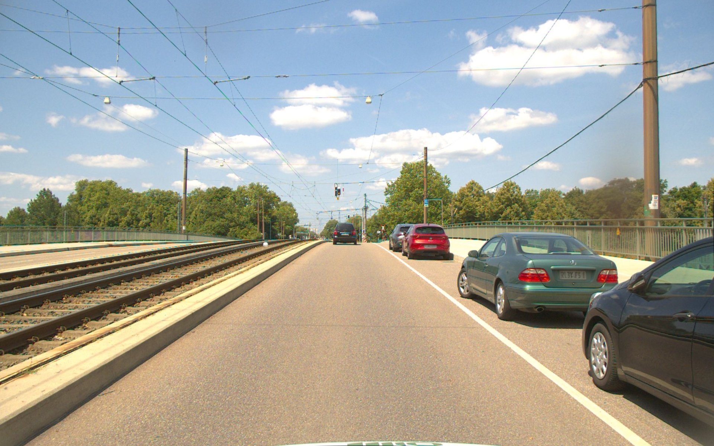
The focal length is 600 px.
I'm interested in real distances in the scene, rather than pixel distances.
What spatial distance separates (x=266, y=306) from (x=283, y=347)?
137 inches

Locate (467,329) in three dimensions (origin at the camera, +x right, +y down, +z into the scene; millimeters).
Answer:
(1514, 1523, 8687)

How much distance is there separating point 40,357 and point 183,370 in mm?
1318

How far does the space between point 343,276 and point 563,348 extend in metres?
9.76

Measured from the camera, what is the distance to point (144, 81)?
752 inches

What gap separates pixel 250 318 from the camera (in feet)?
30.6

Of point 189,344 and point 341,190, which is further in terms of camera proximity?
point 341,190

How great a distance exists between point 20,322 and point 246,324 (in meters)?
3.06

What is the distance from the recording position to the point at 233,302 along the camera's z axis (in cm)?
1115

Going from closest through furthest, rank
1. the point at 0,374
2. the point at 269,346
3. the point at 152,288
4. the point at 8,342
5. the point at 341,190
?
the point at 0,374, the point at 8,342, the point at 269,346, the point at 152,288, the point at 341,190

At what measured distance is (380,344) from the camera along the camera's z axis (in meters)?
7.50

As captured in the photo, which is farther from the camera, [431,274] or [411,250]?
[411,250]

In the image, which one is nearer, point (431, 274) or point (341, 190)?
point (431, 274)

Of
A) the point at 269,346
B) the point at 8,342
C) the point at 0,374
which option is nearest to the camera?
the point at 0,374

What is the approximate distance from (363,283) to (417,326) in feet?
20.0

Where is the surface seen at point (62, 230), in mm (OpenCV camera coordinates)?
(-21708, 784, 43370)

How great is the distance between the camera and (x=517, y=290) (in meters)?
9.17

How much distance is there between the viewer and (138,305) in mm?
9804

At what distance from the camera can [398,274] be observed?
17.7 m

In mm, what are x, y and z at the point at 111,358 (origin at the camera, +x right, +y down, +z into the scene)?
(-2374, 1253, 5658)

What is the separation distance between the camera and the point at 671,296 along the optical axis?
4.65 meters

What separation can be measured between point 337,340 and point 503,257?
3.67 metres

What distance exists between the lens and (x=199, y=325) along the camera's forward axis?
28.6 ft
